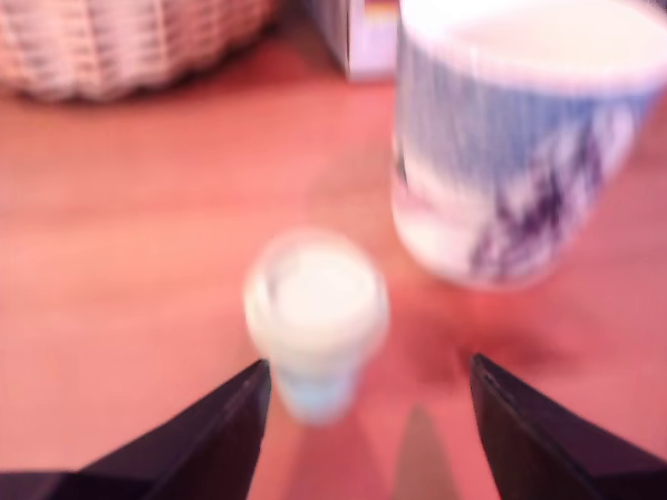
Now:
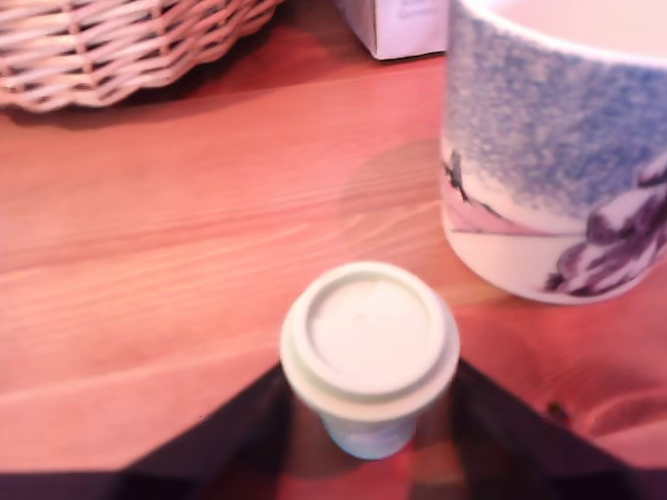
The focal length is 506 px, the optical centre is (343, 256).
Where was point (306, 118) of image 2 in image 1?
[285, 123]
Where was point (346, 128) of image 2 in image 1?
[320, 133]
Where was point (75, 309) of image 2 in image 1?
[70, 265]
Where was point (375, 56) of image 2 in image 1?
[350, 75]
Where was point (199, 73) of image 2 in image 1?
[193, 79]
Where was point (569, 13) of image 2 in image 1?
[502, 44]
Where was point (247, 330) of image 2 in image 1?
[220, 288]
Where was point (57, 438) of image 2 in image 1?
[49, 363]
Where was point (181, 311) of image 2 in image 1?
[163, 271]
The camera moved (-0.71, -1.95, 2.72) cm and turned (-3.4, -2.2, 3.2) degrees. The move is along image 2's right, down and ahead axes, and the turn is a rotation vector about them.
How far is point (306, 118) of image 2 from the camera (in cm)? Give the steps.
Match in image 1: (285, 123)
Lens distortion: small
Without the rotation = (285, 123) rotated by (3.4, 2.2, -3.2) degrees = (296, 94)
Shift in y = 94 - 118 = -24 px
Pixels from centre = 94 - 256 = -162 px
Depth = (focal length * move down - pixels from centre * move ahead) / shift = (506 * (-1.95) - (-162) * 2.72) / (-24) = (-986.7 - (-440.64)) / (-24) = -546.06 / (-24) = 22.8 cm
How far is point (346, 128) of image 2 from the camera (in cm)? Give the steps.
Match in image 1: (320, 133)
Lens distortion: small
Without the rotation = (320, 133) rotated by (3.4, 2.2, -3.2) degrees = (331, 102)
Shift in y = 102 - 128 = -26 px
Pixels from centre = 102 - 256 = -154 px
Depth = (focal length * move down - pixels from centre * move ahead) / shift = (506 * (-1.95) - (-154) * 2.72) / (-26) = (-986.7 - (-418.88)) / (-26) = -567.82 / (-26) = 21.8 cm
